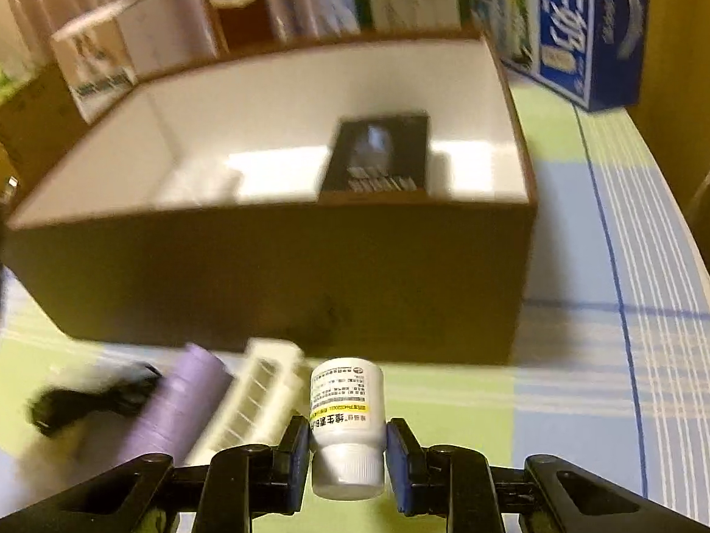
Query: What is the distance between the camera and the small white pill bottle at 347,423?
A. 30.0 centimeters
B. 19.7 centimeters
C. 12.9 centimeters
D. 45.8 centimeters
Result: C.
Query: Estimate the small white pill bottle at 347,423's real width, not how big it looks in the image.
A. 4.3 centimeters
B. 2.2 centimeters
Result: B.
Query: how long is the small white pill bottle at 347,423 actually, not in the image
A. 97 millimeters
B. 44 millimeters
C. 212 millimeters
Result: B.
